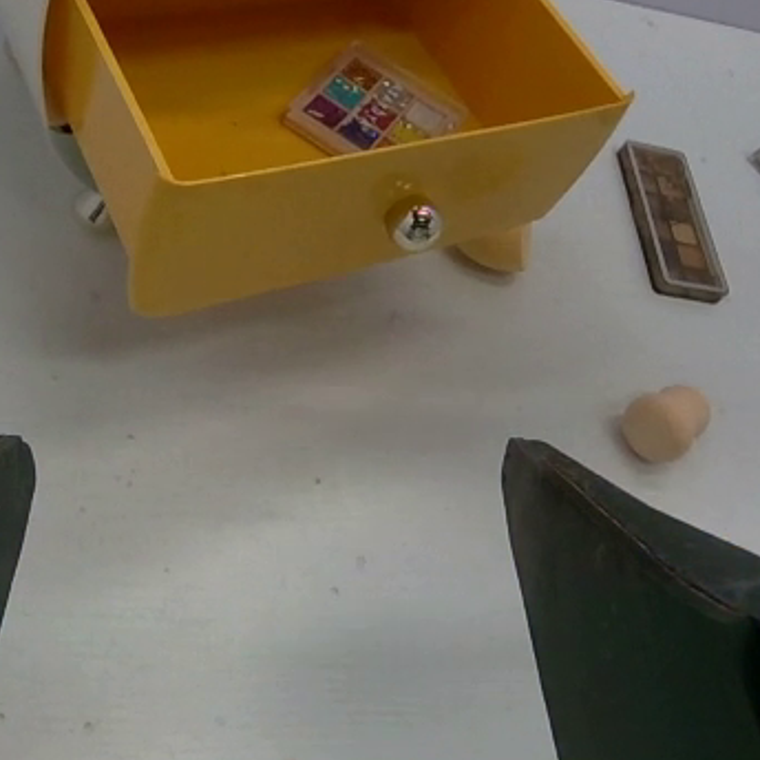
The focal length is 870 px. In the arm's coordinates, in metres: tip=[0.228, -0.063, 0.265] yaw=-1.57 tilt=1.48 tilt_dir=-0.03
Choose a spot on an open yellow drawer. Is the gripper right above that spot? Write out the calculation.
Open yellow drawer: pixel (270, 228)
Spot straight below the gripper: (102, 732)
Gap right in the image ≈ 0.027 m
Gap up in the image ≈ 0.152 m
Image right, in the arm's axes = (cos(yaw), sin(yaw)) = (cos(-1.57), sin(-1.57)) = (0.001, -1.000)
Image up, in the arm's axes = (-sin(yaw), cos(yaw)) = (1.000, 0.001)
Move = gap right × image right + gap up × image up = 0.027 × (0.001, -1.000) + 0.152 × (1.000, 0.001) = (0.152, -0.027) m
New position = tip + move = (0.228, -0.063) + (0.152, -0.027) = (0.380, -0.090) m
Length of the move = √(0.152² + (-0.027)²) = 0.154 m
Lined up (within 0.02 m)? 0.154 ≥ 0.02, so no
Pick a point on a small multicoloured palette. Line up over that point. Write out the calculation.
Small multicoloured palette: pixel (372, 100)
Spot straight below the gripper: (102, 732)
Gap right in the image ≈ 0.084 m
Gap up in the image ≈ 0.275 m
Image right, in the arm's axes = (cos(yaw), sin(yaw)) = (cos(-1.57), sin(-1.57)) = (0.001, -1.000)
Image up, in the arm's axes = (-sin(yaw), cos(yaw)) = (1.000, 0.001)
Move = gap right × image right + gap up × image up = 0.084 × (0.001, -1.000) + 0.275 × (1.000, 0.001) = (0.275, -0.084) m
New position = tip + move = (0.228, -0.063) + (0.275, -0.084) = (0.503, -0.147) m
Length of the move = √(0.275² + (-0.084)²) = 0.288 m
Lined up before moving (within 0.02 m)? 0.288 ≥ 0.02, so no
